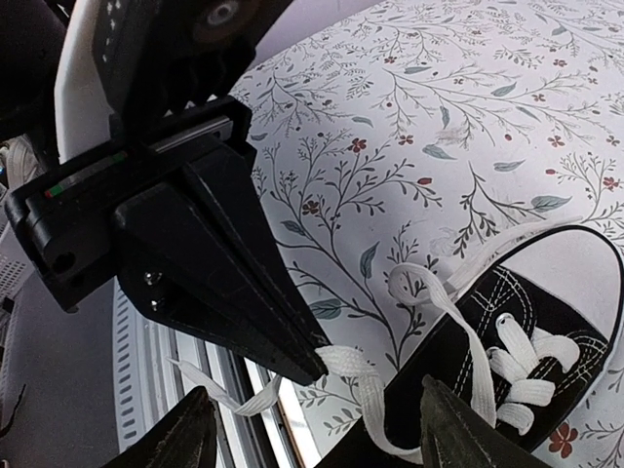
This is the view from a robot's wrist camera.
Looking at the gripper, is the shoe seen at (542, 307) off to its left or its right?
right

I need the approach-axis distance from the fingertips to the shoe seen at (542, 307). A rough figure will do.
3cm

